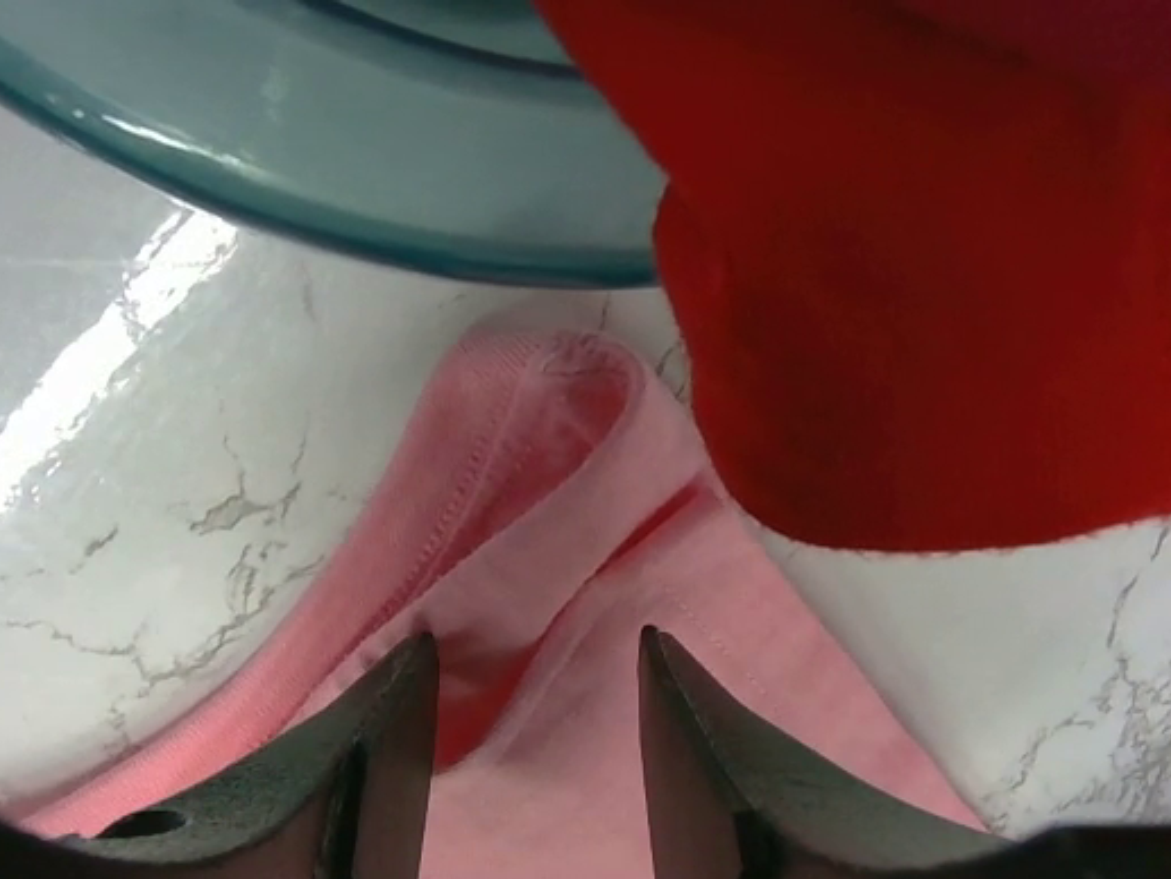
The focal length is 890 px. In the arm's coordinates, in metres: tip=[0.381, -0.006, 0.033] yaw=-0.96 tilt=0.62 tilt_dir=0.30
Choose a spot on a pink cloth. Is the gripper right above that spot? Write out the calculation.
Pink cloth: at (546, 515)
Going straight down, the gripper lands at: (511, 612)
Offset right in the image ≈ 0.007 m
Offset up in the image ≈ 0.019 m
Image right, in the arm's axes = (cos(yaw), sin(yaw)) = (cos(-0.96), sin(-0.96)) = (0.574, -0.819)
Image up, in the arm's axes = (-sin(yaw), cos(yaw)) = (0.819, 0.574)
Move = offset right × image right + offset up × image up = 0.007 × (0.574, -0.819) + 0.019 × (0.819, 0.574) = (0.020, 0.005) m
Goal = tip + move = (0.381, -0.006) + (0.020, 0.005) = (0.401, -0.001) m
Distance to move = √(0.020² + 0.005²) = 0.021 m
Lined up (within 0.02 m)? 0.021 ≥ 0.02, so no
